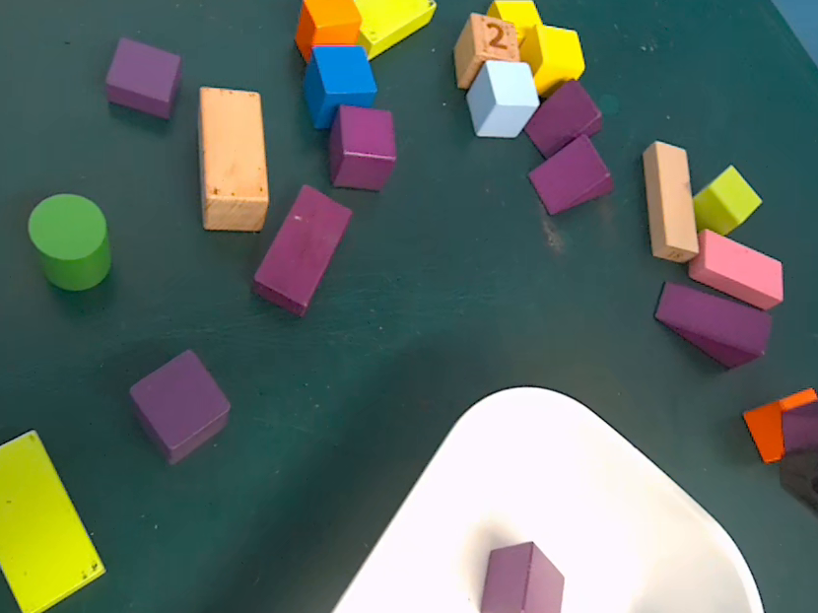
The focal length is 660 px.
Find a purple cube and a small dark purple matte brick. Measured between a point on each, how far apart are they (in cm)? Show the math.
Purple cube: pixel (183, 407), depth: about 26.5 cm
Small dark purple matte brick: pixel (525, 584), depth: about 28.8 cm
Difference across the image: about 16.0 cm
Depth difference = 28.8 - 26.5 = 2.3 cm
Distance = sqrt(difference across the image^2 + depth difference^2) = sqrt(16.0^2 + 2.3^2) = 16.2 cm
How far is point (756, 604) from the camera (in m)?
0.281
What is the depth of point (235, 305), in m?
0.317
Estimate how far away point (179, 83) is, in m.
0.347
